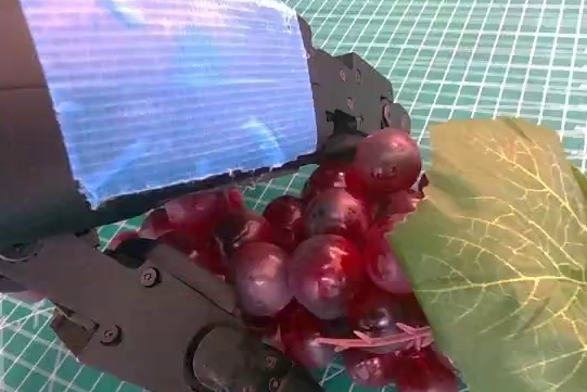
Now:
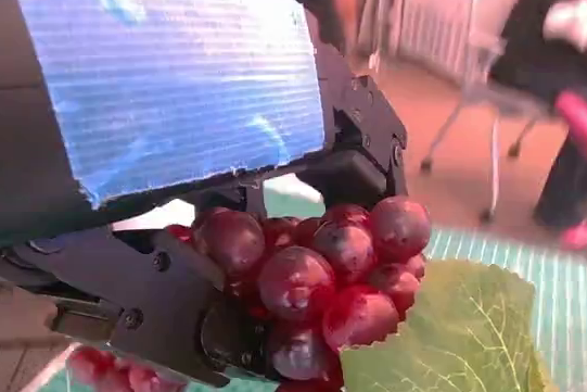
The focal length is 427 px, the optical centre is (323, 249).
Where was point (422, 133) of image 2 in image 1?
out of view
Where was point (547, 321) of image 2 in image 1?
out of view
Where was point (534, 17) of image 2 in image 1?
out of view
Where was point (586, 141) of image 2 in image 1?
out of view
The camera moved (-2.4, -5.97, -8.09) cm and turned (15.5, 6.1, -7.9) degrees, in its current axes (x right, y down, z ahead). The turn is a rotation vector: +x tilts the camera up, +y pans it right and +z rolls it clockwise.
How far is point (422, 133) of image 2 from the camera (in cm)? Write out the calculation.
Match in image 1: out of view, so can't triangulate
Depth ≈ 216.6 cm
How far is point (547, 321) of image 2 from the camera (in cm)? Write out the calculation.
Match in image 1: out of view, so can't triangulate
Depth ≈ 30.7 cm
